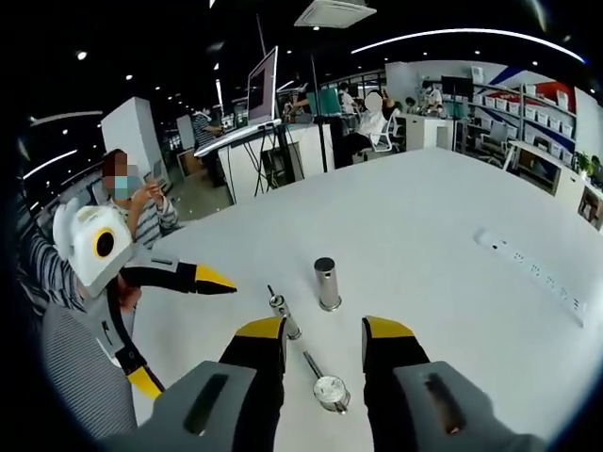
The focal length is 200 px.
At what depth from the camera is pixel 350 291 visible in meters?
0.230

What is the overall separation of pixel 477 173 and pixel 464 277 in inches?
20.13

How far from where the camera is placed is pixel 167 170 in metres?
3.510

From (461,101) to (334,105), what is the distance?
3036 mm

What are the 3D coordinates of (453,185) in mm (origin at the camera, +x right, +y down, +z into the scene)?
(369, -119, 423)

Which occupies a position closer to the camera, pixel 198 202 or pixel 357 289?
pixel 357 289

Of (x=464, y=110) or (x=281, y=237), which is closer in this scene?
(x=281, y=237)

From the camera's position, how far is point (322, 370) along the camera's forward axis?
15.5 cm

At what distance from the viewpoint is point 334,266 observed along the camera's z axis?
18.0 centimetres

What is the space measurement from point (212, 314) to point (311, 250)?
0.566ft

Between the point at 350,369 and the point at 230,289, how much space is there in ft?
0.472

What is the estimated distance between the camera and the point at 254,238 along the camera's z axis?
1.153 ft

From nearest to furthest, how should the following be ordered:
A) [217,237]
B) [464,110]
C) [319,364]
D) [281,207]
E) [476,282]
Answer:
[319,364] < [476,282] < [217,237] < [281,207] < [464,110]

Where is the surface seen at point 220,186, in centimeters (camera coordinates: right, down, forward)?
(-152.5, -72.6, 296.9)

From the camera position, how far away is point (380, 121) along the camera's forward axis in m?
2.015

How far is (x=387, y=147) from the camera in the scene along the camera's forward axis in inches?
86.11

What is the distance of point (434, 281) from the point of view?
0.704ft

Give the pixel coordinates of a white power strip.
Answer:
(536, 273)
